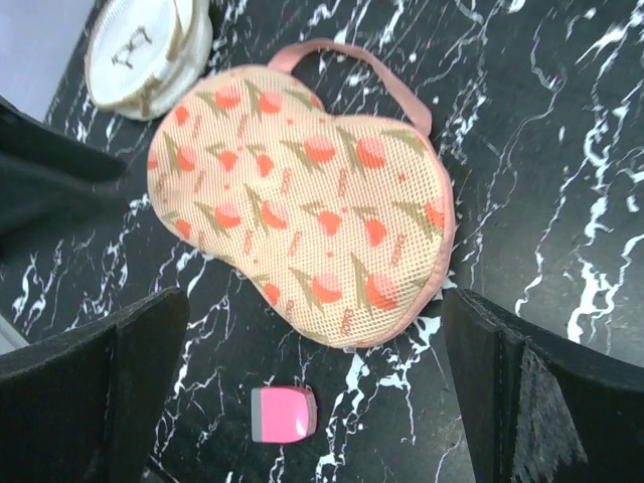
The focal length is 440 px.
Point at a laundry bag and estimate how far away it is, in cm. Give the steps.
Location: (302, 231)
Opposite edges: (245, 275), (398, 80)
Size in pixels = √((398 - 245)² + (275 - 80)²) = 248 px
Real size ≈ 21.0 cm
Depth = focal length · real size / size in pixels = 440 · 21.0 / 248 = 37.3 cm
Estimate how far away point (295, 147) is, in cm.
35.5
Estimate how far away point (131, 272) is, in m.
0.48
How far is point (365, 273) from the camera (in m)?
0.31
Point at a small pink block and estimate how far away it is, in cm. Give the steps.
Location: (284, 413)
Opposite edges: (251, 415), (317, 415)
Size in pixels = 317 - 251 = 66 px
Real size ≈ 5.6 cm
Depth = focal length · real size / size in pixels = 440 · 5.6 / 66 = 37.3 cm
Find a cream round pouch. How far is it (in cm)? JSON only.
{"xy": [147, 55], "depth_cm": 49.2}
